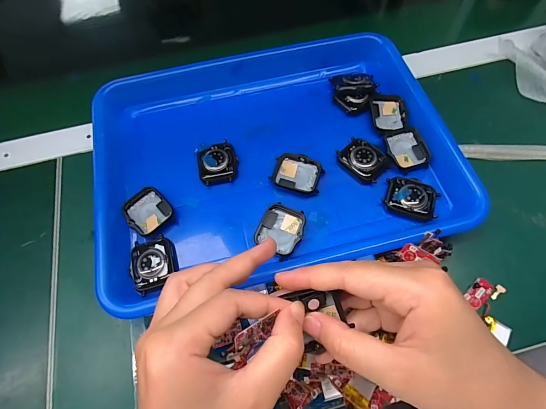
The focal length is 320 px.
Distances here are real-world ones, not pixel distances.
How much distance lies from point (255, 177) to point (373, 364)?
19.5 cm

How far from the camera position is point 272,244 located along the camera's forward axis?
20.9cm

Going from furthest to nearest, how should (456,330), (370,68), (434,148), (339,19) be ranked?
(339,19)
(370,68)
(434,148)
(456,330)

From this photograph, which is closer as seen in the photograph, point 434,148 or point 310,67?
point 434,148

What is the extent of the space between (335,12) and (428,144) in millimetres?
2167

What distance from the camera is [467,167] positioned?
0.280 m

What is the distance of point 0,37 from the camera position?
114.9 cm

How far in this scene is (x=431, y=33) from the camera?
1.684 meters

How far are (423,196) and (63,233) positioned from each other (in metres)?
0.345

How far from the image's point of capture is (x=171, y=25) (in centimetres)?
188.3

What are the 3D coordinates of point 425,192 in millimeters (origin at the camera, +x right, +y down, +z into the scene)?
(137, -11, 284)

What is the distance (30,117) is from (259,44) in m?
1.433

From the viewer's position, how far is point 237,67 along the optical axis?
34.9cm

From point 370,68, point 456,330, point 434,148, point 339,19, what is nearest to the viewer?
point 456,330

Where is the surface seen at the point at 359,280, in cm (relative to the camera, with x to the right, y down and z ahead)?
(4.5, 4.0, 16.5)

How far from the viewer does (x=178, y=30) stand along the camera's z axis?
1815 mm

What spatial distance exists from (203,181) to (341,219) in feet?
0.435

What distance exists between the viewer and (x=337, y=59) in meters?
0.371

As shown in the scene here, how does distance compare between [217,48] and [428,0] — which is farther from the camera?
[217,48]

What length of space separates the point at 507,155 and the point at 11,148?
53.2cm

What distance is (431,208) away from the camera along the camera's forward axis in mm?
282

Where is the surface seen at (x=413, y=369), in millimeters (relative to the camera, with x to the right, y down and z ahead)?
(67, 79, 152)

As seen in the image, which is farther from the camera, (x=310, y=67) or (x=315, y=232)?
(x=310, y=67)
